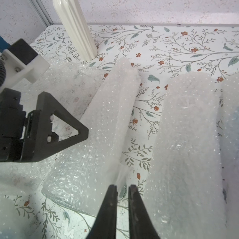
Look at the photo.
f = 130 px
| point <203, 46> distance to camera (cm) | 34.3 |
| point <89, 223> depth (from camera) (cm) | 22.2 |
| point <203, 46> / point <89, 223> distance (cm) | 44.7 |
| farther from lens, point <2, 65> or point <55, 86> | point <55, 86> |
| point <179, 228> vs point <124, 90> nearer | point <179, 228> |
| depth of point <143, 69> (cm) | 35.5 |
